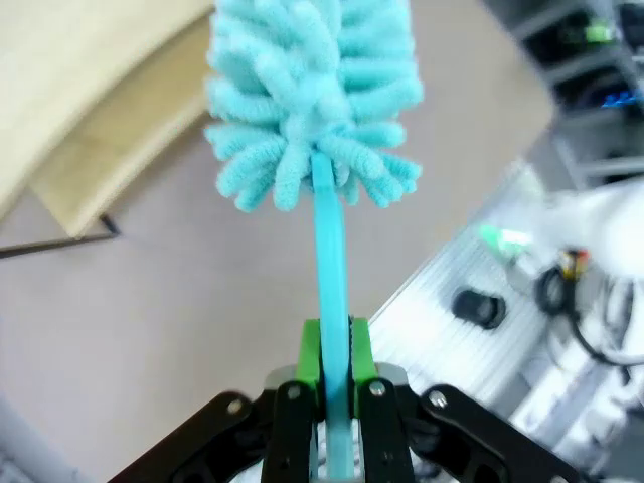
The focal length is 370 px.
Prompt: What's the range from the camera to the duster handle seen at column 329, row 253?
Response: 116 millimetres

Prompt: Does the camera see point column 533, row 45 at a greater distance than point column 495, row 245? Write 1 for yes and 0 for no.
Response: 1

Prompt: Which has the lower depth value, point column 538, row 201 or point column 512, row 340?
Response: point column 538, row 201

